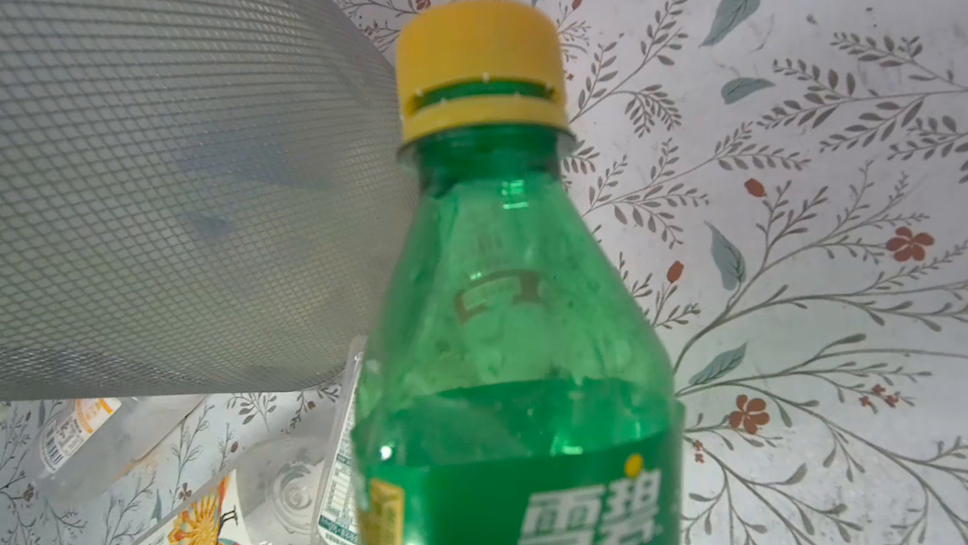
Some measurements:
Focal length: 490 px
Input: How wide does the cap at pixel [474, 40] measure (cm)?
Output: Around 1.9 cm.
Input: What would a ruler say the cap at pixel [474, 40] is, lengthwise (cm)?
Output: Around 2.7 cm.
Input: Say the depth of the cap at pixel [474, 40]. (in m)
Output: Around 0.074 m.
